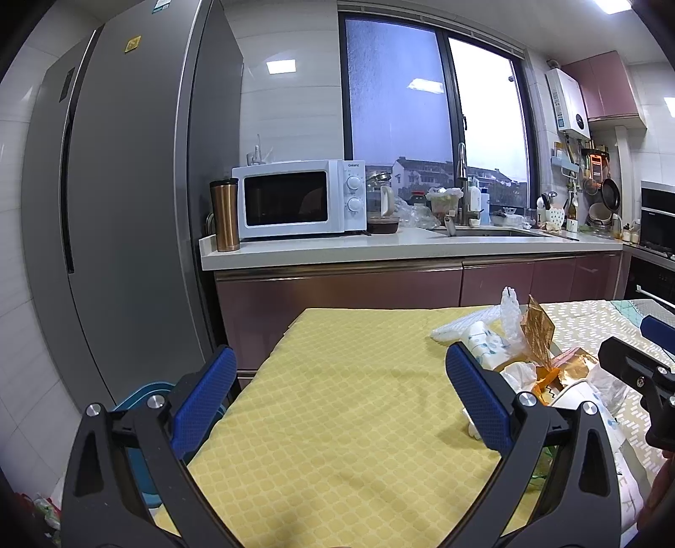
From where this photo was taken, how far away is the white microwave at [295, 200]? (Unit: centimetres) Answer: 82.1
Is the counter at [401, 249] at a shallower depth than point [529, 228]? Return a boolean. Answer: true
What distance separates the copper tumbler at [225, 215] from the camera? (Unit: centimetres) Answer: 65.3
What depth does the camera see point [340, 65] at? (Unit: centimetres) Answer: 101.0
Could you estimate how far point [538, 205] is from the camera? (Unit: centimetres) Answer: 137.5
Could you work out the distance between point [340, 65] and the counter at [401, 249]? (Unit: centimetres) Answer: 105.9
